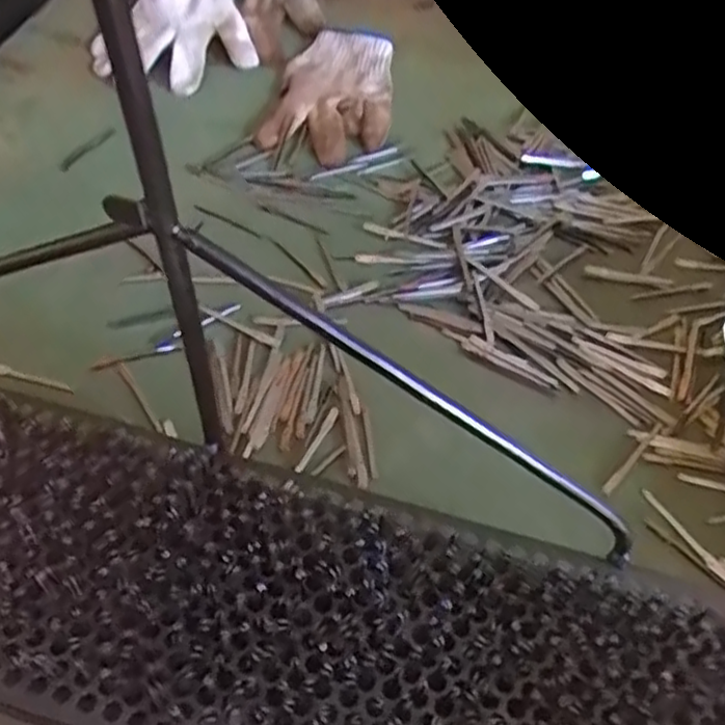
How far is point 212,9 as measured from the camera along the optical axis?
0.725 meters

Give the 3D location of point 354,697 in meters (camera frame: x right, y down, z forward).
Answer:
(-0.003, 0.144, 0.315)

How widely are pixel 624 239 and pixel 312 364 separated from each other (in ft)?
0.917

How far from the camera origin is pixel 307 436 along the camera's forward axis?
0.474 metres

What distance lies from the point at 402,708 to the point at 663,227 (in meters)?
0.447

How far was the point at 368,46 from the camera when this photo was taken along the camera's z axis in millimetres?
727

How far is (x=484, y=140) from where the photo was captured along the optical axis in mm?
666

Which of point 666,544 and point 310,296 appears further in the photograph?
point 310,296

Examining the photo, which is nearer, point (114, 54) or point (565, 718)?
point (114, 54)

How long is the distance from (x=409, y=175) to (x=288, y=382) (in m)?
0.239

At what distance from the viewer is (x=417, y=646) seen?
325mm

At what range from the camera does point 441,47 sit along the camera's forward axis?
810 mm

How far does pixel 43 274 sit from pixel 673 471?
1.435 ft

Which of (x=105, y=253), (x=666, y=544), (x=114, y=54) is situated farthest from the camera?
(x=105, y=253)

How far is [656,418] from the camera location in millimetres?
489

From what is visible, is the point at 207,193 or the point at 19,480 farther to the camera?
the point at 207,193

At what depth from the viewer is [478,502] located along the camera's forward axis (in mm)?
454

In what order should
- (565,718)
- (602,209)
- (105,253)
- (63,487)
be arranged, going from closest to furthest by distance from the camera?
(565,718) < (63,487) < (105,253) < (602,209)

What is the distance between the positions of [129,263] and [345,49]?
0.343m

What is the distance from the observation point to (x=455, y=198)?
613mm

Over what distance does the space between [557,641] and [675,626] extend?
55mm

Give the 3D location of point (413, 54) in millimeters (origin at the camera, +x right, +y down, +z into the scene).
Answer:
(57, -343, 817)

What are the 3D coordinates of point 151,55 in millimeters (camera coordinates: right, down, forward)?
(-202, -294, 702)
